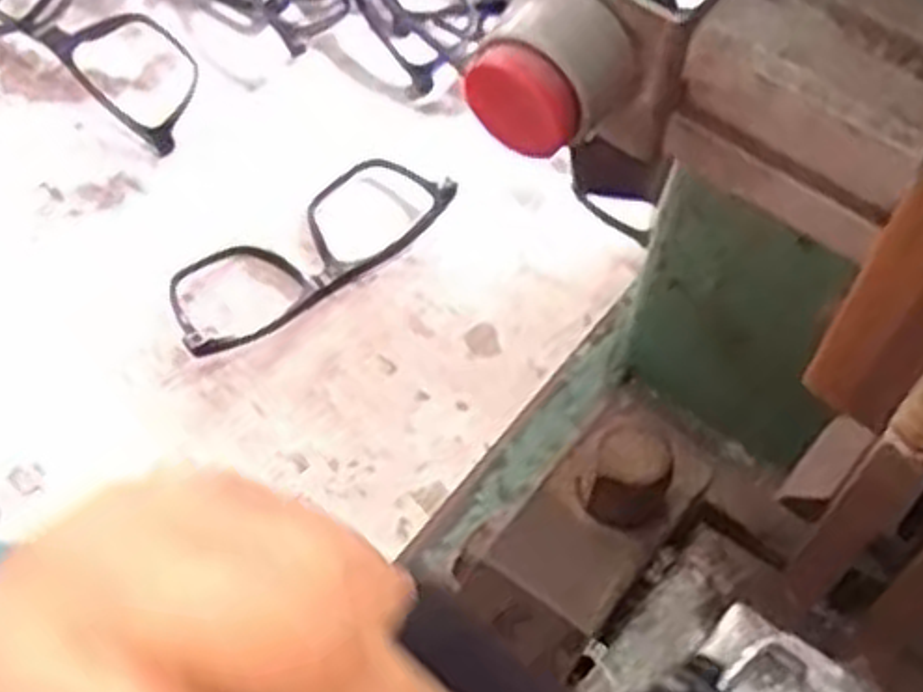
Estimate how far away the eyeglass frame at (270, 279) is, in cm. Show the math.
Endpoints: (181, 343), (453, 180)
True span ≈ 14.9 cm
Span in the image = sqrt((453 - 181)^2 + (343 - 180)^2) = 317 px
Focal length ≈ 1220 px
Depth = focal length * true span / span in the image = 1220 * 14.9 / 317 = 57.3 cm
